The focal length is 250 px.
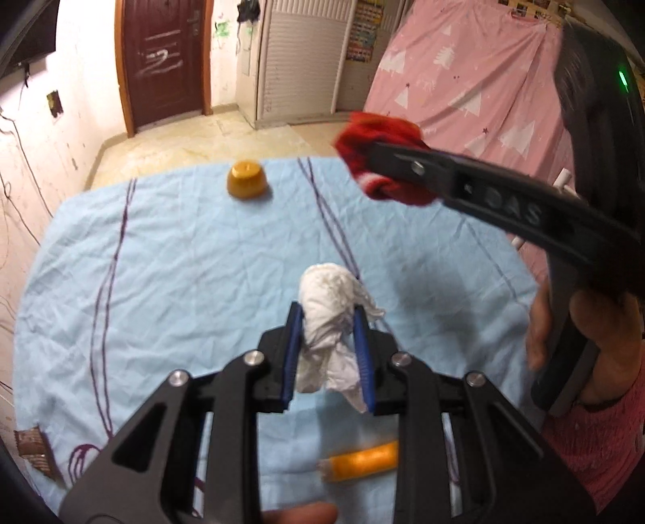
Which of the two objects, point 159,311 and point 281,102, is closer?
point 159,311

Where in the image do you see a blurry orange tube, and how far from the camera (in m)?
[361, 460], 0.096 m

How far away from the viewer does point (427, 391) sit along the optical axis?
60mm

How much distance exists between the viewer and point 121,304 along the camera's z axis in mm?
136

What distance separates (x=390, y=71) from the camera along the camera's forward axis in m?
1.313

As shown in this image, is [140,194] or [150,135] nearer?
[140,194]

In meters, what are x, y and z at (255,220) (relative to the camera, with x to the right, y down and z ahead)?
(-0.061, -0.030, 0.209)

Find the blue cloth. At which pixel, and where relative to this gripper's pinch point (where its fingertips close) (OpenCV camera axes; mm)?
(169,282), offset (-116, -14, 27)

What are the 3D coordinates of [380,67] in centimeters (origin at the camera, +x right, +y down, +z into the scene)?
(38.3, -132.4, 135.7)

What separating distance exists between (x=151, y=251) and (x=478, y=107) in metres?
1.538

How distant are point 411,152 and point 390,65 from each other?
177.0cm

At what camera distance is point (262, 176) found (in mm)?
224

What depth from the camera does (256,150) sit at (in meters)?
1.644

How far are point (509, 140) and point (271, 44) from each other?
1.709 m

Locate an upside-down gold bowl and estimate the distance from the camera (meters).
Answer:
[246,179], 0.212 meters

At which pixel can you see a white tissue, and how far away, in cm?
(327, 310), 10.2 cm

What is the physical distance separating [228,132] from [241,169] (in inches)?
78.27

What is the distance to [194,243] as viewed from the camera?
18.3cm

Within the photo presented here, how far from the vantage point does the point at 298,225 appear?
0.214m

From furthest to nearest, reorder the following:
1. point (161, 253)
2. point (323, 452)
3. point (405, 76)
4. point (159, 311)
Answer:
1. point (405, 76)
2. point (161, 253)
3. point (159, 311)
4. point (323, 452)

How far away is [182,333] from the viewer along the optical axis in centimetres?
13.8
